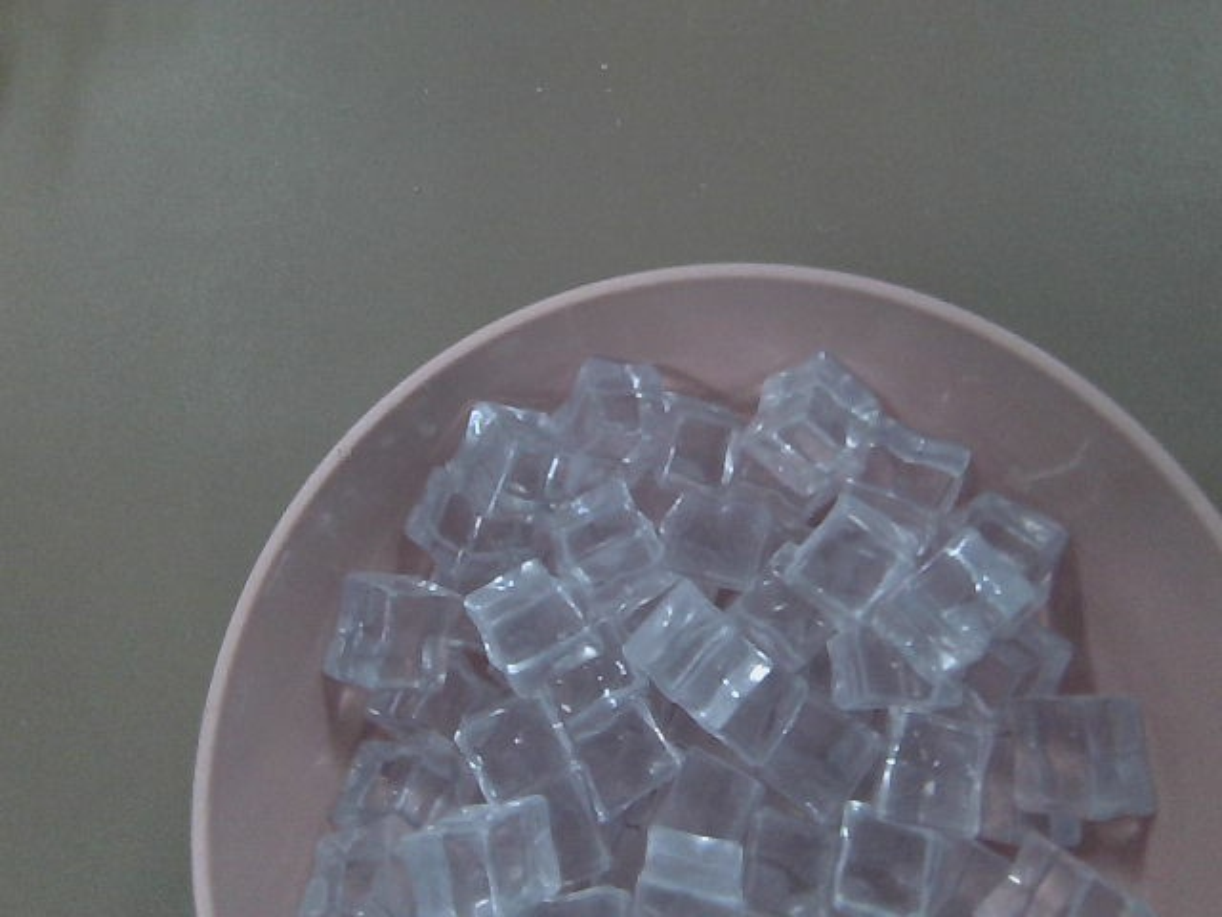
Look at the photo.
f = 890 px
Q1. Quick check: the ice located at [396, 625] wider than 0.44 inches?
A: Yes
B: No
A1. A

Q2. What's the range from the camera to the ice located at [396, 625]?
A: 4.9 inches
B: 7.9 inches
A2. B

